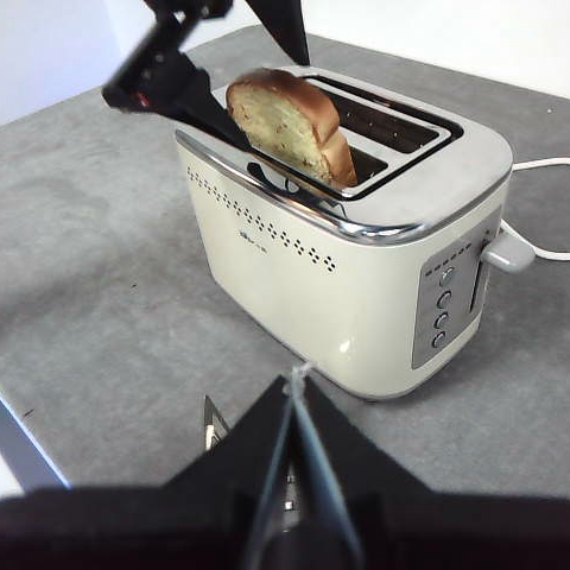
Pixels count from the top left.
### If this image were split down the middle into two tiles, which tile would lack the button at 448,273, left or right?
Left

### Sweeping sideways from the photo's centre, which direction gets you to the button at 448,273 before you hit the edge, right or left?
Right

